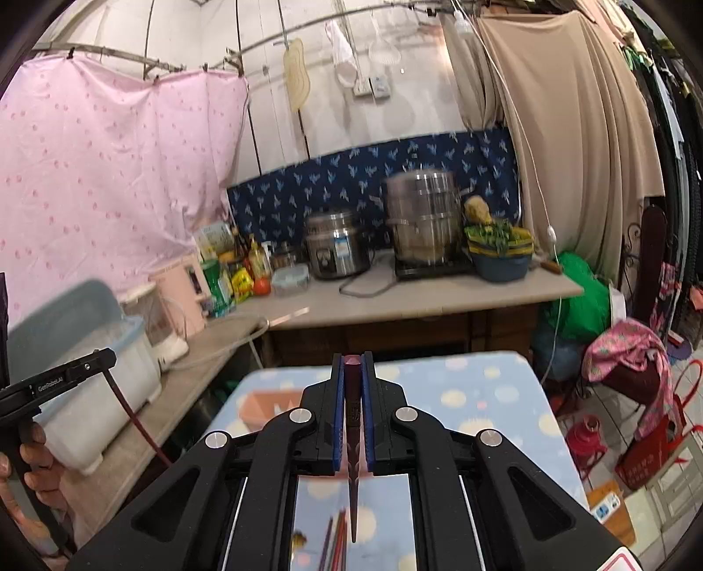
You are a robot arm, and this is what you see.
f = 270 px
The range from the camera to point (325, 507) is 11.9 in.
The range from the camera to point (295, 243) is 54.6 in.
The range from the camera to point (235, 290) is 43.3 in.
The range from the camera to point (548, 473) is 9.8 in.
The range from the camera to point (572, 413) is 34.8 in.
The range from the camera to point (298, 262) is 48.6 in.
